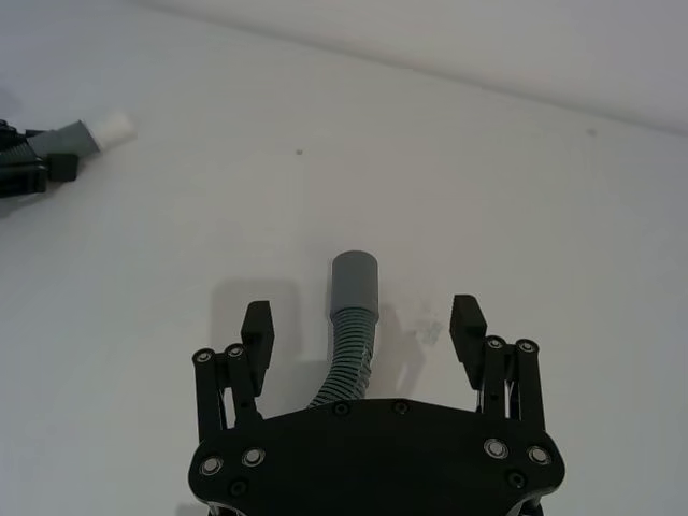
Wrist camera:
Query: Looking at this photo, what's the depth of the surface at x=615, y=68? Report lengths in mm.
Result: roughly 361 millimeters
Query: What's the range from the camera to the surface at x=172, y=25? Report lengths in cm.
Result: roughly 42 centimeters
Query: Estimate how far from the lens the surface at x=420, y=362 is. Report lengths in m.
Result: roughly 0.23 meters
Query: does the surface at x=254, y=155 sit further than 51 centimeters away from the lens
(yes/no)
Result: no
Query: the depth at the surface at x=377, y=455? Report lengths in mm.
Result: roughly 103 millimeters
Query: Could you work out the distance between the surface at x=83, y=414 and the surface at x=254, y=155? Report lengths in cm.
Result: roughly 20 centimeters
